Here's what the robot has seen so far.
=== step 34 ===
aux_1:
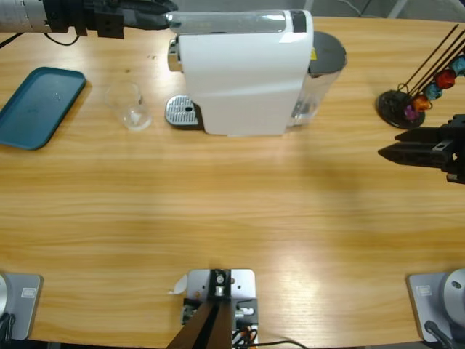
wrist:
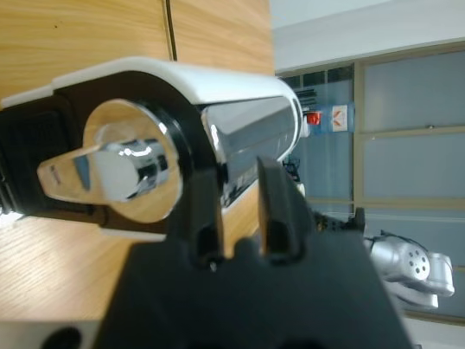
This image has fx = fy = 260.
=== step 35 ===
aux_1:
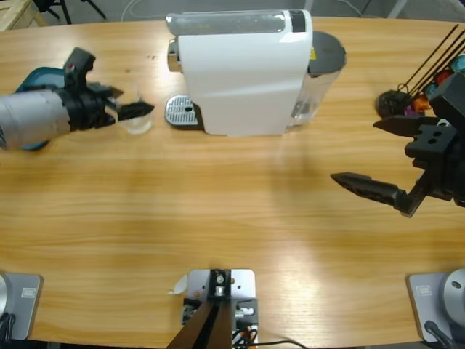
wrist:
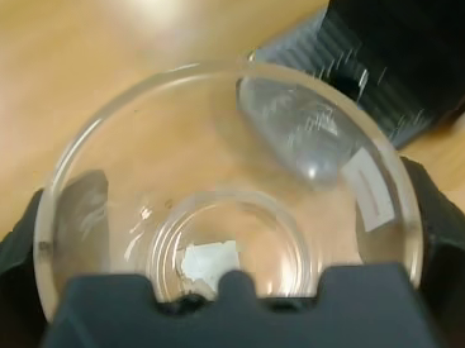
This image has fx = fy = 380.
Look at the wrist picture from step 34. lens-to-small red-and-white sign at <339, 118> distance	79.2 in
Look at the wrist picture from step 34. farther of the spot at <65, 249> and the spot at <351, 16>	the spot at <351, 16>
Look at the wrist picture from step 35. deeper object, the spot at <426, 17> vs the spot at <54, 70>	the spot at <54, 70>
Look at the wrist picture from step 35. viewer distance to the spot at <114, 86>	8.6 in
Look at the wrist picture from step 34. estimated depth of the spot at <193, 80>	4.8 in
